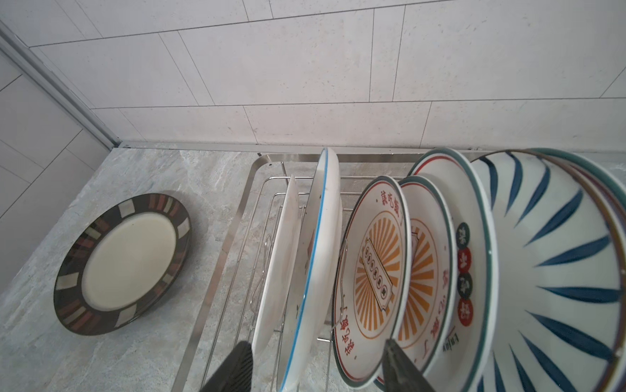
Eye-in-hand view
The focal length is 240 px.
Relative to the camera, point (155, 358) sits at a depth of 30.2 centimetres.
In camera coordinates, point (242, 315) has a depth of 31.5 centimetres.
Of the two, point (578, 360) and point (37, 192), the one nearest the camera is point (578, 360).
From the viewpoint of this photo, point (25, 58) is 46.9 centimetres away.
The camera depth at point (194, 114) is 51.6 centimetres.
The camera is separated from point (254, 316) by 31.7 centimetres.
A straight line from point (155, 358) to point (194, 114) would be 42.1 centimetres long.
